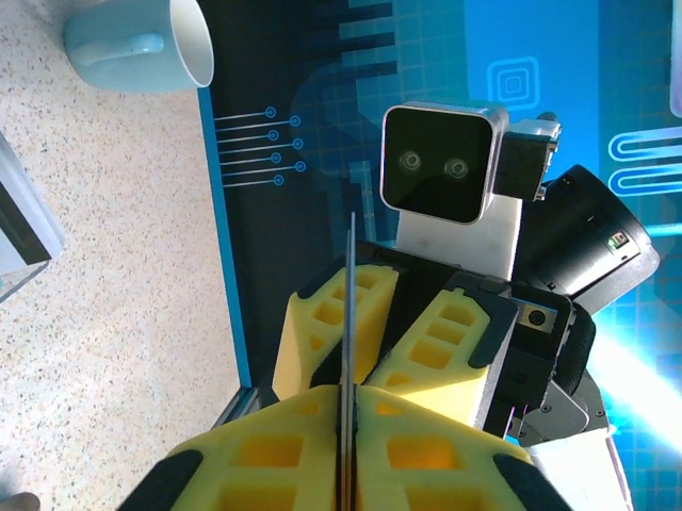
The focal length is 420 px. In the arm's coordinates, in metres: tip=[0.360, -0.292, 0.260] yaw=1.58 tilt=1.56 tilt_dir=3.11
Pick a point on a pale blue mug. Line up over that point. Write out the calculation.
Pale blue mug: at (126, 45)
Where the gripper would land: left of the image
Error right in the image: about -0.084 m, ignoring height (the point only appears right of the landing spot because of the viewpoint)
Error up in the image: about 0.303 m
Image right, in the arm's axes = (cos(yaw), sin(yaw)) = (cos(1.58), sin(1.58)) = (-0.009, 1.000)
Image up, in the arm's axes = (-sin(yaw), cos(yaw)) = (-1.000, -0.009)
Move = error right * image right + error up * image up = -0.084 * (-0.009, 1.000) + 0.303 * (-1.000, -0.009) = (-0.302, -0.087) m
New position = tip + move = (0.360, -0.292) + (-0.302, -0.087) = (0.058, -0.379) m
Distance to move = sqrt((-0.302)^2 + (-0.087)^2) = 0.314 m
Lined up to begin with (within 0.02 m)? 0.314 >= 0.02, so no
